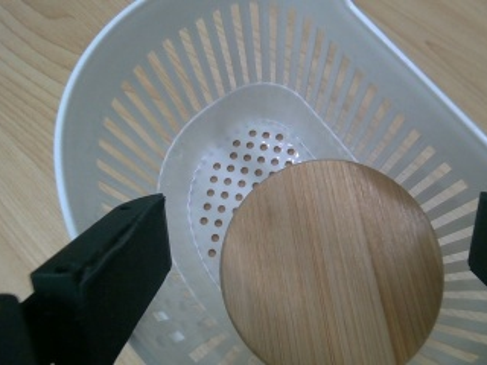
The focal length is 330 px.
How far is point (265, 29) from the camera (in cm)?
15.4
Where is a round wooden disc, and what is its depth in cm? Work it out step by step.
Position in the image: (331, 265)
Endpoints: (222, 263), (440, 263)
Size in the image = 440 - 222 = 218 px
True size ≈ 6.5 cm
Depth = focal length × true size / size in the image = 330 × 6.5 / 218 = 9.8 cm
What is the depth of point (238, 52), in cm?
16.6
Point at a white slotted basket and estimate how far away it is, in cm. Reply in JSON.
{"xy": [225, 88], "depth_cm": 18.2}
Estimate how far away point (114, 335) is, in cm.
6.5
